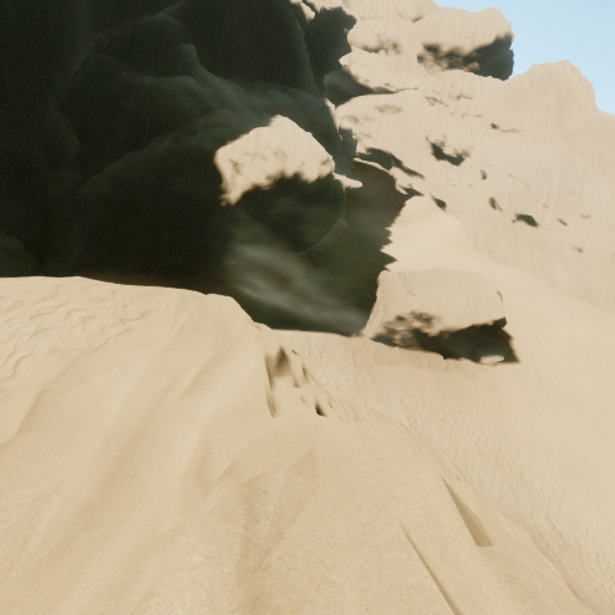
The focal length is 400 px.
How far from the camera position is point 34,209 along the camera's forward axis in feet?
86.0

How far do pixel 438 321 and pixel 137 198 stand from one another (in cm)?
2095

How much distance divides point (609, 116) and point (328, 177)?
4630 cm

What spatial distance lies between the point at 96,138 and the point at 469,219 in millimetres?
41340

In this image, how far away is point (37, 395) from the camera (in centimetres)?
522

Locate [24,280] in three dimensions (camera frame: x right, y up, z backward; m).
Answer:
(-5.47, 0.51, -8.03)

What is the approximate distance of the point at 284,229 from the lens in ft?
93.5

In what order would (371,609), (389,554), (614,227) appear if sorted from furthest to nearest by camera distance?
(614,227), (389,554), (371,609)

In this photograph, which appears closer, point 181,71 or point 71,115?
point 71,115

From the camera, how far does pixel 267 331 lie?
8792mm

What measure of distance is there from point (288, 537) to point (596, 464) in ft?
90.7

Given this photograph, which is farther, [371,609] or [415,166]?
[415,166]

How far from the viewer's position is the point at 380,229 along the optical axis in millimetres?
52240

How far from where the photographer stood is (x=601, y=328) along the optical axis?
34.2m

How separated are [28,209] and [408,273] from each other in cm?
2626

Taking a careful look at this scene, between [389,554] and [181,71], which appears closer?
[389,554]

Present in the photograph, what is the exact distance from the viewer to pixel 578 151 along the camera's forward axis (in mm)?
49020

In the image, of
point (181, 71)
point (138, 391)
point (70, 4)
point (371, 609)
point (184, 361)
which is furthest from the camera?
point (181, 71)

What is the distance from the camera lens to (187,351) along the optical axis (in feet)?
21.4

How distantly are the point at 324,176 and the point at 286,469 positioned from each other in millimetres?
27924

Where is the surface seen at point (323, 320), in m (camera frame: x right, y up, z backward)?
(1.24, -1.01, -30.26)

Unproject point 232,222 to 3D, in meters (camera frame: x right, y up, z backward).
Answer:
(-4.70, 5.36, -25.51)

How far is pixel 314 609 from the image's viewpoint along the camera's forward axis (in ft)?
3.82
